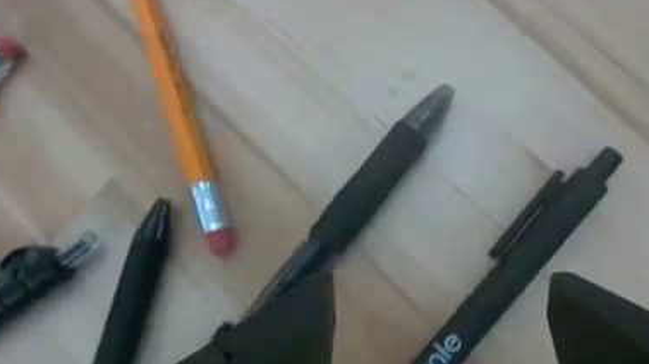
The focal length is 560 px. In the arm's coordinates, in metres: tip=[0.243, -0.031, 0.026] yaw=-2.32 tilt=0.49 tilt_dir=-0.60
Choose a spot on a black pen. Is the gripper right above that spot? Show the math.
Black pen: pixel (476, 320)
Where the gripper would land: (442, 285)
Error right in the image: about 0.009 m
Error up in the image: about -0.008 m
Image right, in the arm's axes = (cos(yaw), sin(yaw)) = (cos(-2.32), sin(-2.32)) = (-0.681, -0.732)
Image up, in the arm's axes = (-sin(yaw), cos(yaw)) = (0.732, -0.681)
Move = error right * image right + error up * image up = 0.009 * (-0.681, -0.732) + (-0.008) * (0.732, -0.681) = (-0.012, -0.001) m
Target = tip + move = (0.243, -0.031) + (-0.012, -0.001) = (0.231, -0.032) m
Distance to move = sqrt((-0.012)^2 + (-0.001)^2) = 0.012 m
Lined up (within 0.02 m)? 0.012 < 0.02, so yes
